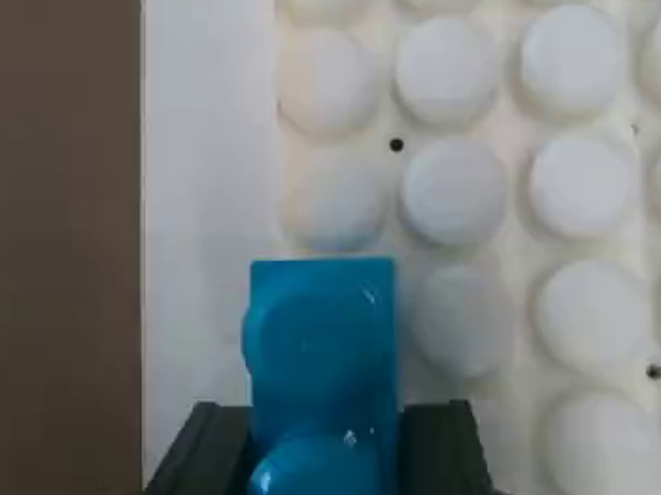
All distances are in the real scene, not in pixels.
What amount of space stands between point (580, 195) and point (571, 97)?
25 millimetres

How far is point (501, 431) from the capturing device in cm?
17.8

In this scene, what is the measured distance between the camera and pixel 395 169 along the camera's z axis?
193 millimetres

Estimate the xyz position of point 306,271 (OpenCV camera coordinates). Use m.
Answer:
(-0.004, 0.004, 0.134)

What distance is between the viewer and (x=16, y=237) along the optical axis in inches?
9.26

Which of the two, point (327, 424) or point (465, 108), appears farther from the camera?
point (465, 108)

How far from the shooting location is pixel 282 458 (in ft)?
0.39

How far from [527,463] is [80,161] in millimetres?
158

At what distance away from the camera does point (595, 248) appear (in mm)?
177

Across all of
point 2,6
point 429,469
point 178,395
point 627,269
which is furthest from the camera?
point 2,6

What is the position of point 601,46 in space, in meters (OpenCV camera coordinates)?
(0.066, -0.049, 0.172)

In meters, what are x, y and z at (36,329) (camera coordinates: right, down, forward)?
(-0.090, 0.025, 0.232)

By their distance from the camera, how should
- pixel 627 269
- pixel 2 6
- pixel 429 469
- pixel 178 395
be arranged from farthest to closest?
pixel 2 6 → pixel 178 395 → pixel 627 269 → pixel 429 469

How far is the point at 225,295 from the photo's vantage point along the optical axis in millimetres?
212

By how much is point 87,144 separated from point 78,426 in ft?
0.28

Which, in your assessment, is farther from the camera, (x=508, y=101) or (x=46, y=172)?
(x=46, y=172)

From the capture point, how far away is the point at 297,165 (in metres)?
0.19

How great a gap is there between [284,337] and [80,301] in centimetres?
12.2

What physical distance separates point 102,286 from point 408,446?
0.432 feet

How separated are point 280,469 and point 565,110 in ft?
0.37

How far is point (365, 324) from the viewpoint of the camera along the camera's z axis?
0.419 ft

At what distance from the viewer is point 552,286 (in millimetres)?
173
